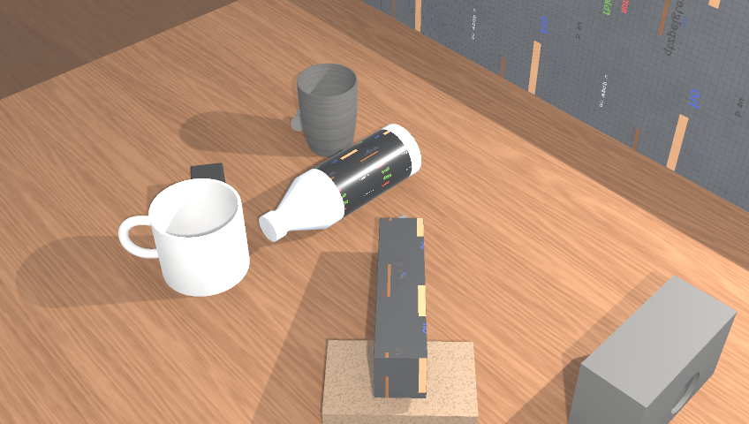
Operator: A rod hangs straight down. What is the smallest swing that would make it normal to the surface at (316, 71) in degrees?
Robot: 90°
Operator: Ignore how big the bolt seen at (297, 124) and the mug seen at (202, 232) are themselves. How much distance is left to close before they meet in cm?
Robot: 19.5cm
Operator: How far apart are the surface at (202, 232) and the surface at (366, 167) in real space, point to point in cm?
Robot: 18.9cm
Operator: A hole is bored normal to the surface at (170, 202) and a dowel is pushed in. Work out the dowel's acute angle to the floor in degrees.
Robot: 0°
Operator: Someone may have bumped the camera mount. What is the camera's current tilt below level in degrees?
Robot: 42°
